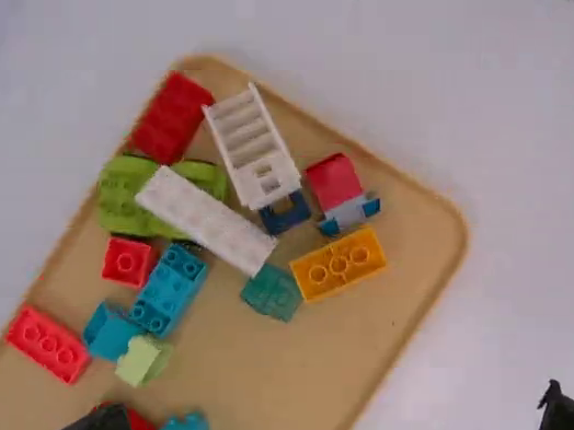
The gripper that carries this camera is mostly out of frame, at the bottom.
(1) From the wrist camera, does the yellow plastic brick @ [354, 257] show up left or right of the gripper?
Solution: Should be right.
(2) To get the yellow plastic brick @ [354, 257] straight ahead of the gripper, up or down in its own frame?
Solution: You'd move down.
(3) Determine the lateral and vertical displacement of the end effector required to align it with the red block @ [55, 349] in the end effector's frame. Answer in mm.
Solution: The gripper should go 214 mm left and 128 mm down.
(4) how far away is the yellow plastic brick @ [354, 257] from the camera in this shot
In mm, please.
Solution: It's about 303 mm away.
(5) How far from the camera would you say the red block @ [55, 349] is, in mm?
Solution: 325 mm from the camera.
